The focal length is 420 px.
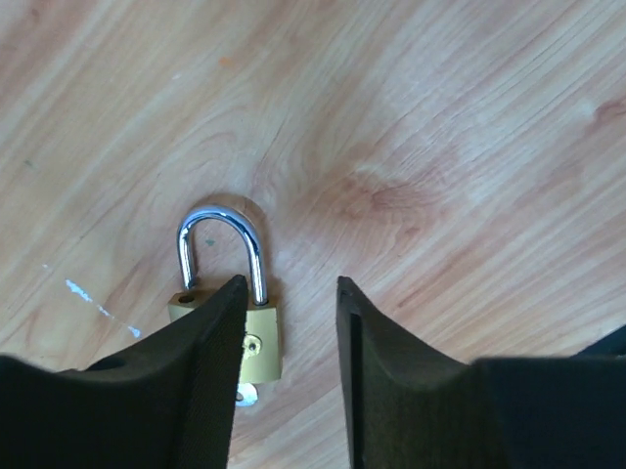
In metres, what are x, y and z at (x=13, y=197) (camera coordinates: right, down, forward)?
(-0.130, -0.016, 0.180)

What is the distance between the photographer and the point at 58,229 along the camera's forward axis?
0.184 metres

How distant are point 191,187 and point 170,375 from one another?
0.116m

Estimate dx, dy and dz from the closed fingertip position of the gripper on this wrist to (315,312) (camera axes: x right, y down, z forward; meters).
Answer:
(0.008, 0.017, 0.043)

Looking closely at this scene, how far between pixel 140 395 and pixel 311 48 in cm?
13.0

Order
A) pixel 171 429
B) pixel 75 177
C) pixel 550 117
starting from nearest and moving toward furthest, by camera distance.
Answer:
1. pixel 171 429
2. pixel 550 117
3. pixel 75 177

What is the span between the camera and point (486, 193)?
16.5cm

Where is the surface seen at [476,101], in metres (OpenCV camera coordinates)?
(0.059, -0.048, 0.152)

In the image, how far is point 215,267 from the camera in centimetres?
18.6

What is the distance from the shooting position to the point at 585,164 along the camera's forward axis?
158 millimetres

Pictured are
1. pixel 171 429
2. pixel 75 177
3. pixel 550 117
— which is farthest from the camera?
pixel 75 177

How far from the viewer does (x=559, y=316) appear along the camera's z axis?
0.603ft

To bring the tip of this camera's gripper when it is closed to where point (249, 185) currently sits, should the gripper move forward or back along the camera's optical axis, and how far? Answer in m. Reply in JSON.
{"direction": "forward", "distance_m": 0.021}

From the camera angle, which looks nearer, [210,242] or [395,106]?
[395,106]

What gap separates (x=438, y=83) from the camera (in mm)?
151

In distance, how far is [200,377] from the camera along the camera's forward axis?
0.273 ft

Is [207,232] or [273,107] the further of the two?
[207,232]

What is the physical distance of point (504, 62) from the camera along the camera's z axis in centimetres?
14.6

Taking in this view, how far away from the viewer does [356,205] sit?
0.560 ft

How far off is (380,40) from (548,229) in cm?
9.9

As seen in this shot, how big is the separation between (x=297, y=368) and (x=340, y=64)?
0.139 m

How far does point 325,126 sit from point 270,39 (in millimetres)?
36

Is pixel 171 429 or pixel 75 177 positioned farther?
pixel 75 177

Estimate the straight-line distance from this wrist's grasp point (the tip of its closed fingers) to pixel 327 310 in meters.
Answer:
0.046

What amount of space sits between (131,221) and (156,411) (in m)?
0.135

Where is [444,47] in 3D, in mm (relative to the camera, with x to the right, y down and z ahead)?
(46, -65, 146)

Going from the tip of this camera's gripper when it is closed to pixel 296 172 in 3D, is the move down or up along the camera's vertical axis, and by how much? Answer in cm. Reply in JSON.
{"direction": "up", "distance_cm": 4.3}
